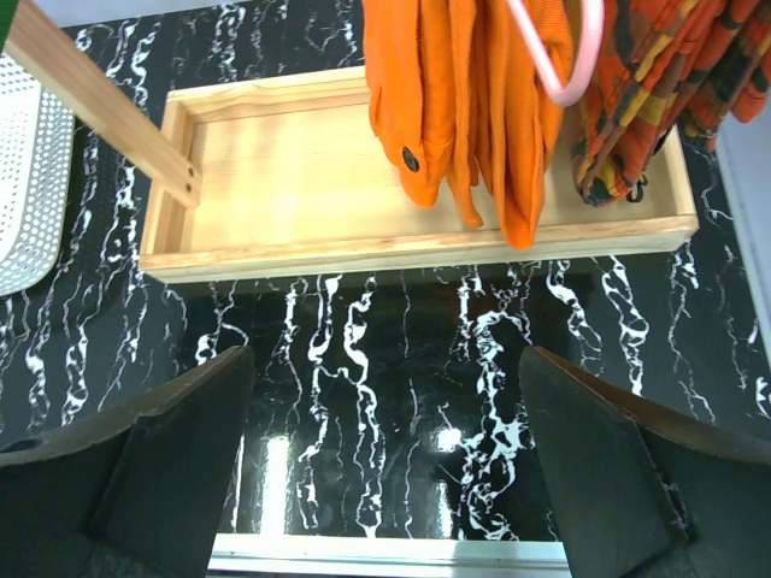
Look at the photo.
How far to the side of the end effector does the cloth seen at <461, 108> lie? (Unit: cm)
right: 4.8 cm
How far in the gripper's pointing direction does the cloth seen at <461, 108> lie beyond the fingertips? (Unit: cm)
19.8 cm
what's the forward distance to the pale wooden board seen at <304, 195> from the fingertips along the gripper's pointing direction
(Unit: cm)
36.7 cm
The pale wooden board seen at <304, 195> sideways from the fingers: how far? (Unit: cm)
left: 9.9 cm
